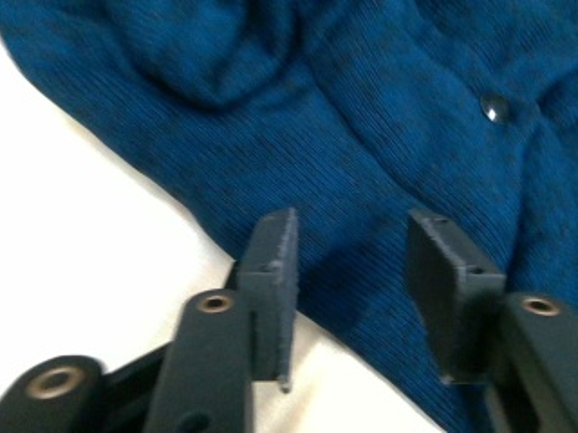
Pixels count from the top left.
Q: Is the blue knit at <369, 136> less than 320 mm away from where the picture was taken? Write 1 for yes and 0 for no.
A: 1
Q: Is the distance from the camera to pixel <33, 383> greater than the distance to pixel <233, 42>? Write 1 for yes and 0 for no.
A: 0
Q: How far does the blue knit at <369, 136> sit from pixel <515, 345>?
A: 92 mm.
